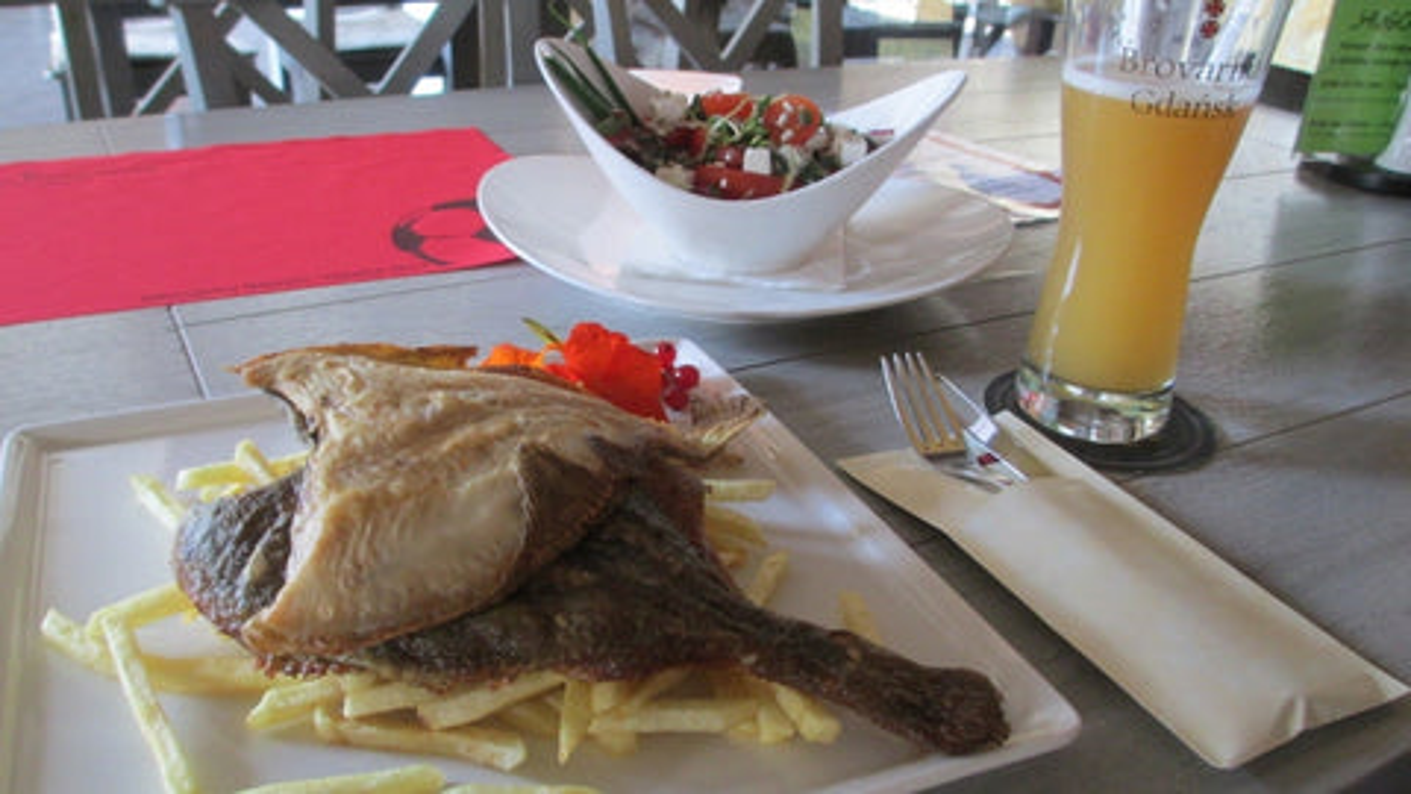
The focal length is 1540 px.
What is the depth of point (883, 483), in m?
0.638
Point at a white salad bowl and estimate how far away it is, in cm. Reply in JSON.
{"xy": [751, 219], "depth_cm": 74.3}
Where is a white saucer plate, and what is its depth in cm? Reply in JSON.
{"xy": [821, 286], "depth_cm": 76.8}
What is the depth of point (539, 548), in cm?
51.2
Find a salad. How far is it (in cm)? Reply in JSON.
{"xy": [721, 136], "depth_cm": 83.1}
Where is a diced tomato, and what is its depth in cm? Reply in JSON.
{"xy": [736, 183], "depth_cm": 79.2}
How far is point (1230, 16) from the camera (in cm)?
61.7
